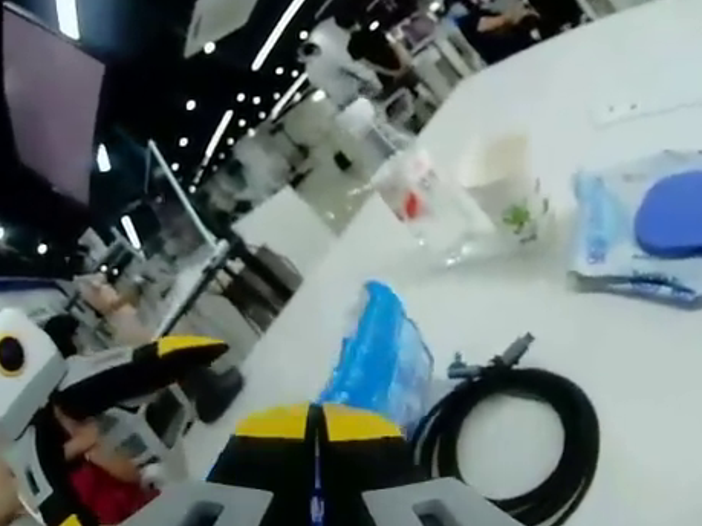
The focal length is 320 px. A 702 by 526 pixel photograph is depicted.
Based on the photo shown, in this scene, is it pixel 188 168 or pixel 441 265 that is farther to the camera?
pixel 188 168

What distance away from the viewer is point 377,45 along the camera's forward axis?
8.698ft

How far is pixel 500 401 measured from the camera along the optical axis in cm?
17.3

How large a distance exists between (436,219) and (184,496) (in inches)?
10.75

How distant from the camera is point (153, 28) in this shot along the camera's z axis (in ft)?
6.53

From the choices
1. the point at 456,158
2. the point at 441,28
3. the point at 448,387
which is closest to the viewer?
the point at 448,387

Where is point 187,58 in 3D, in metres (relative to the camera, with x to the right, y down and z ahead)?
(-1.814, -2.384, 2.851)

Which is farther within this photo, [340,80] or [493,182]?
[340,80]

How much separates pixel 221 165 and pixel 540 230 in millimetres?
4976

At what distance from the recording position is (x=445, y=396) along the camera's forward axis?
0.616 feet

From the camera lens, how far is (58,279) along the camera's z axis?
3222 mm

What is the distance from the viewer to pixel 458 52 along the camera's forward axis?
2826mm

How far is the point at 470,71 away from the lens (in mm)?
2922

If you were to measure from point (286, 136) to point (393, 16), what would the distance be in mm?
2459

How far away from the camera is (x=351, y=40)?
2657 millimetres

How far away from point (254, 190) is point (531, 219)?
4.86 metres

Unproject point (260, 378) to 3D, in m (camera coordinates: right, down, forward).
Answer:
(-0.119, 0.157, 0.407)
